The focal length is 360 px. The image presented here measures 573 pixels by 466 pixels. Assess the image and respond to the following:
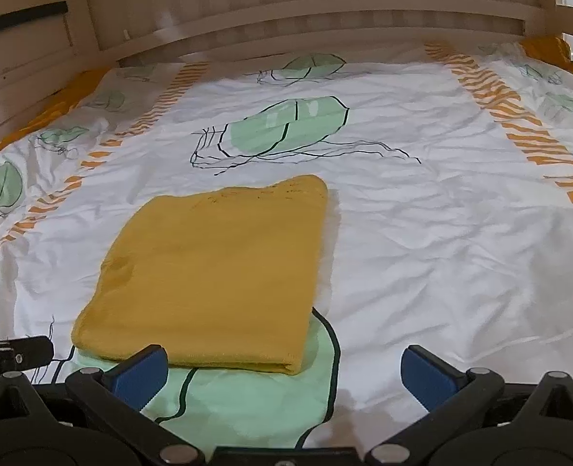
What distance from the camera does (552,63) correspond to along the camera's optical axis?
2.782ft

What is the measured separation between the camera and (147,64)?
1.30m

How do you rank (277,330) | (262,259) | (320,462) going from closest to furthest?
(320,462)
(277,330)
(262,259)

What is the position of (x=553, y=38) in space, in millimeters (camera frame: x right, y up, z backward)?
(947, 729, -880)

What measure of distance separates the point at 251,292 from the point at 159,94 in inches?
39.01

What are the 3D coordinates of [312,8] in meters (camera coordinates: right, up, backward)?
(0.092, 0.821, -1.127)

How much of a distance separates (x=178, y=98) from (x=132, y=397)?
1.01m

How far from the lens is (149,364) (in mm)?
108

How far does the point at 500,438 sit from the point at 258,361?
0.567 ft

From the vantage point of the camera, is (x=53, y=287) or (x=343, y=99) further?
(x=343, y=99)

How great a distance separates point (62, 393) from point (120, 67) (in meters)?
1.59

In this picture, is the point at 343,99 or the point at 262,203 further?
the point at 343,99

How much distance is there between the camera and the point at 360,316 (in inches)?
9.05

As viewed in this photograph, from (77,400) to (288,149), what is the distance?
504mm

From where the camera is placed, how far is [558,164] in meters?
0.37

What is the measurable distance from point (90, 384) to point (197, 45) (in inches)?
57.53

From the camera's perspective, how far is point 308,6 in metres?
1.12

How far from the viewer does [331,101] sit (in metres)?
0.66

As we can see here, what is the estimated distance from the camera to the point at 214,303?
254 millimetres

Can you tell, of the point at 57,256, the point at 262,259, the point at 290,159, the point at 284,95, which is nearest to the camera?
the point at 262,259

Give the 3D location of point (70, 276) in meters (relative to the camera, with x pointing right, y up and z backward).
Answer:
(-0.245, -0.044, -0.352)

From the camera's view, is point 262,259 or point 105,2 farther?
point 105,2

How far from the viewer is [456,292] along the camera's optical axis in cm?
22.1
